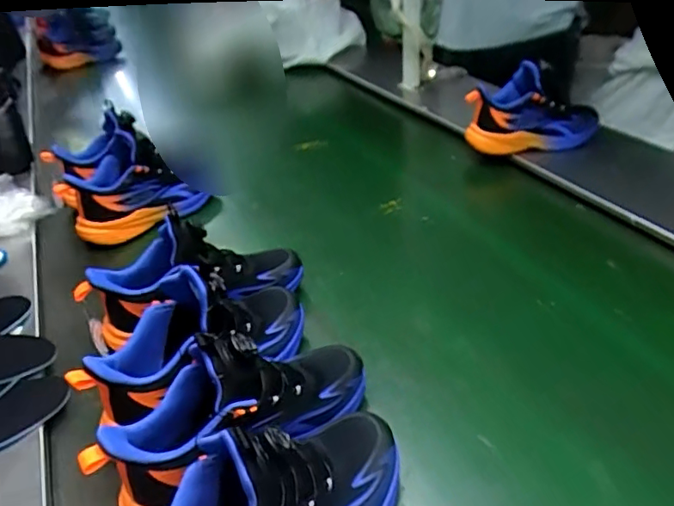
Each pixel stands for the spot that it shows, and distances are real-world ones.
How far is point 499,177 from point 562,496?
2.334 feet

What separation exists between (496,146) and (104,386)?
0.812 m

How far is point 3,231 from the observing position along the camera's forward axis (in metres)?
0.821

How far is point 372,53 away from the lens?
2.072m

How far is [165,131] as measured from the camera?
4.684 feet

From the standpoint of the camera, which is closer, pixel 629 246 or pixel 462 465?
pixel 462 465

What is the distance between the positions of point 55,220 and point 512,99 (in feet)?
2.758

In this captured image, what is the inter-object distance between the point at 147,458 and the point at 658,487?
1.398 feet

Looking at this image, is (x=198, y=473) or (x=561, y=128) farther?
(x=561, y=128)

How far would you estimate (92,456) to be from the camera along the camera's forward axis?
0.397 m

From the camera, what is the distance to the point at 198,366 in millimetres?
472

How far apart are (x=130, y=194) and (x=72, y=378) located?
1.444 feet

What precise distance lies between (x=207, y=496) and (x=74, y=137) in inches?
55.11

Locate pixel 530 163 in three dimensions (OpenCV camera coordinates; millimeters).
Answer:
(356, -166, 993)

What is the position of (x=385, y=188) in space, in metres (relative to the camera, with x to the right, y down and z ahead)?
(0.143, -0.191, 1.579)

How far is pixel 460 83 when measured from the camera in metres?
1.566

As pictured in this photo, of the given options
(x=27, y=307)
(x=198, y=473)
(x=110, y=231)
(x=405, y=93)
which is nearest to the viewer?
(x=198, y=473)

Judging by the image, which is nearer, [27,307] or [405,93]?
[27,307]

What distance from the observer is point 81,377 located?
18.12 inches

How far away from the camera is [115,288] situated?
1.964 ft

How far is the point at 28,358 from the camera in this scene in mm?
598

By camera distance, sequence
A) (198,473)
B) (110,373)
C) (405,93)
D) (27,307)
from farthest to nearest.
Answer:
1. (405,93)
2. (27,307)
3. (110,373)
4. (198,473)

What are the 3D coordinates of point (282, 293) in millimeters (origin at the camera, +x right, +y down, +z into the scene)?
(-65, 47, 637)
